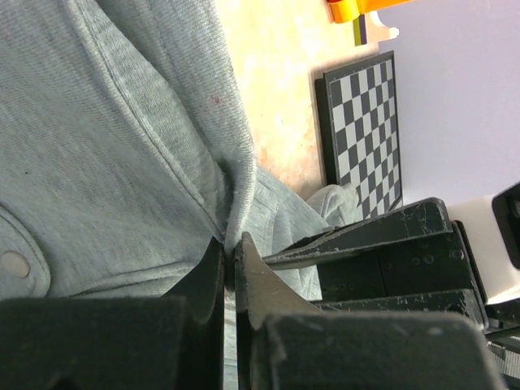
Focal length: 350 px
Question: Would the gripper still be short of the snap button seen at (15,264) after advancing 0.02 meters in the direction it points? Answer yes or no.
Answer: no

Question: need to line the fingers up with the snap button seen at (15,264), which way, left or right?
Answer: Should be left.

